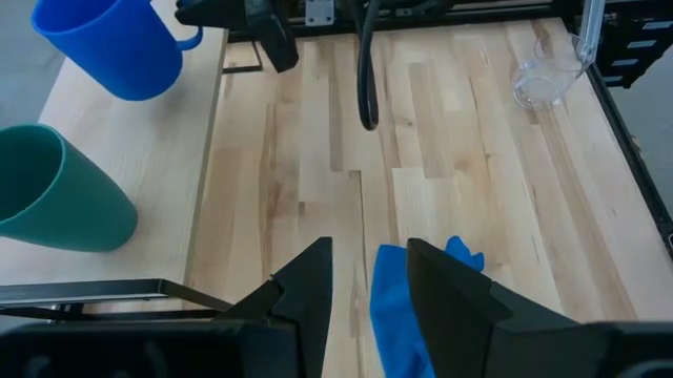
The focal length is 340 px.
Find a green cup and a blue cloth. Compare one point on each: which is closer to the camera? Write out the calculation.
Green cup: at (66, 208), depth ≈ 22.5 cm
Blue cloth: at (405, 357), depth ≈ 36.7 cm
Compare the depths: 22.5 < 36.7
Closer: green cup
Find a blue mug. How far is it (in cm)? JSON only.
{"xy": [110, 33], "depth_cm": 25.9}
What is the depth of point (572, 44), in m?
0.56
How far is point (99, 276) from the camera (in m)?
0.28
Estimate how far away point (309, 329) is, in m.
0.07
